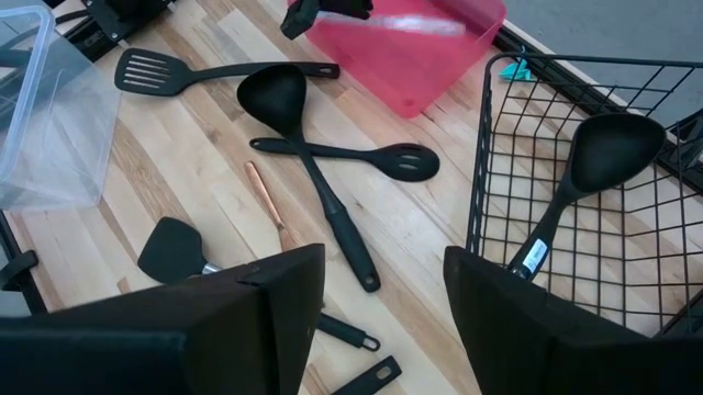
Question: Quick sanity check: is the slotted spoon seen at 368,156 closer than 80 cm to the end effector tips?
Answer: Yes.

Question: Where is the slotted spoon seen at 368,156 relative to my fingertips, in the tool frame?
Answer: Right 1.0 cm / down 5.8 cm / forward 36.8 cm.

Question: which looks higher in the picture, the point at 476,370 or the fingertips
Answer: The fingertips.

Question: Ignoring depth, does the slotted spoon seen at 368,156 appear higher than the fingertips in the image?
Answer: Yes.

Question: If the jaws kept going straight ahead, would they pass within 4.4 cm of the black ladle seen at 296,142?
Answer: No.

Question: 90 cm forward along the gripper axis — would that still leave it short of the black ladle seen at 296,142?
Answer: No.

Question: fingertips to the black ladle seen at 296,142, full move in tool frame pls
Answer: Left 8.8 cm / down 4.3 cm / forward 39.1 cm.

